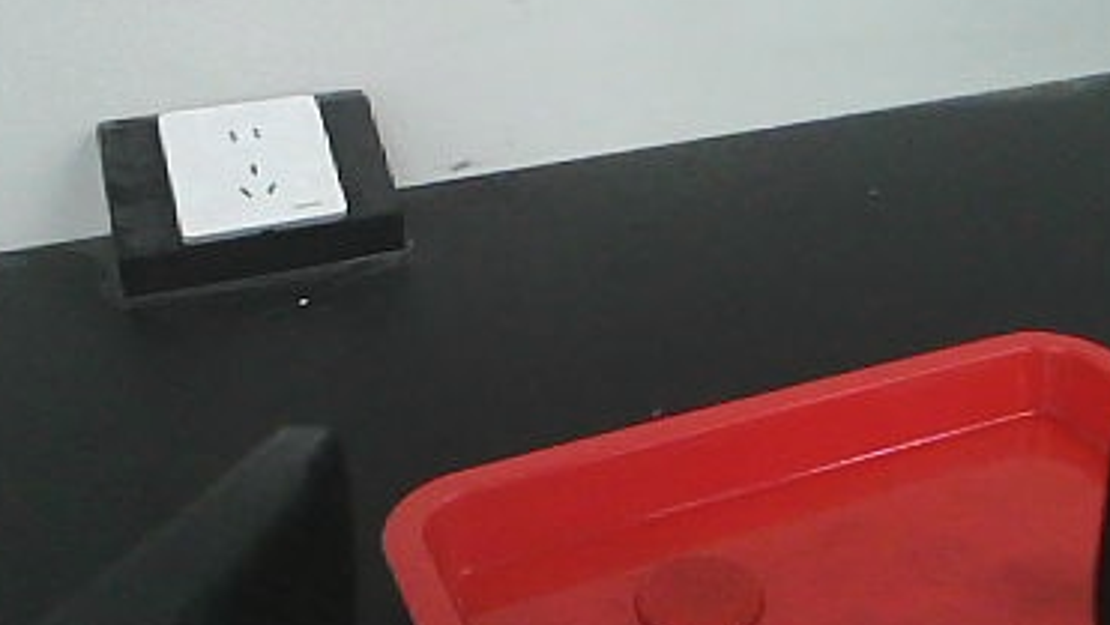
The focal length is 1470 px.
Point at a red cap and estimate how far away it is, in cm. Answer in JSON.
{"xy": [698, 602], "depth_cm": 43.4}
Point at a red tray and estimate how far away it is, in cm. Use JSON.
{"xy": [911, 500], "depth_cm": 61.2}
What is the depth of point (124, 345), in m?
0.731
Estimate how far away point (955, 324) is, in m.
0.760
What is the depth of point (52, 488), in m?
0.621
